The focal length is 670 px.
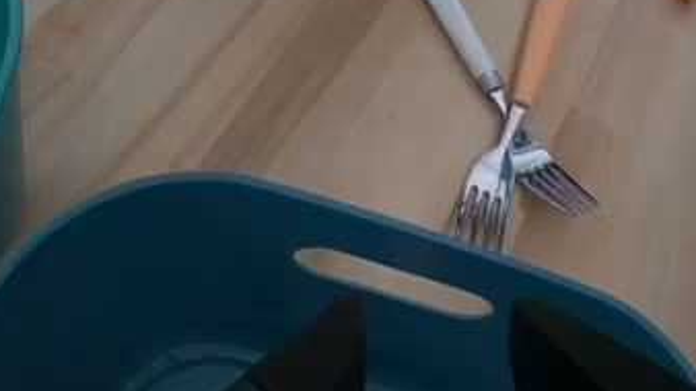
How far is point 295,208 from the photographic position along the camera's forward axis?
16.7 cm

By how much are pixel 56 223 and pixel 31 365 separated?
43 mm

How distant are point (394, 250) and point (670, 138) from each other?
0.254 metres

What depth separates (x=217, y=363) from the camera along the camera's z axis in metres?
0.256

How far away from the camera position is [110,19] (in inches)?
11.94

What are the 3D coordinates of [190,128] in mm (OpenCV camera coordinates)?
(-68, -29, 294)

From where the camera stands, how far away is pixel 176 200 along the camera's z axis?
0.539ft

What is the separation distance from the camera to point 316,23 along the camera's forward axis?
33.0 centimetres

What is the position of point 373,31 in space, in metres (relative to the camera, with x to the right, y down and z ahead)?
(0.013, -0.082, 0.337)

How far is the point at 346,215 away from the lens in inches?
6.52

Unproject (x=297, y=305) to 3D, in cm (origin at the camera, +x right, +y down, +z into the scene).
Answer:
(-1.6, 3.7, 22.2)

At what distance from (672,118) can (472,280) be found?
0.819 ft

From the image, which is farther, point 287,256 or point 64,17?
point 64,17

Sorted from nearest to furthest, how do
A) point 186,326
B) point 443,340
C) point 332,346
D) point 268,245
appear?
1. point 332,346
2. point 268,245
3. point 443,340
4. point 186,326

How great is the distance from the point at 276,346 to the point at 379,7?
7.19 inches

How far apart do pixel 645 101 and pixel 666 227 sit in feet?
0.245

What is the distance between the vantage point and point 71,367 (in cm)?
19.6

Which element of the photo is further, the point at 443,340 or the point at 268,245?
the point at 443,340

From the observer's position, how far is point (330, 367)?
77mm

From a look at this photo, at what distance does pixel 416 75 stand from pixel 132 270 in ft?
0.627

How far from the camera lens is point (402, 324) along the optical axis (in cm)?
21.4

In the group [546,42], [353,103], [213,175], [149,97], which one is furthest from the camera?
[546,42]

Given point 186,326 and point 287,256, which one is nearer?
point 287,256
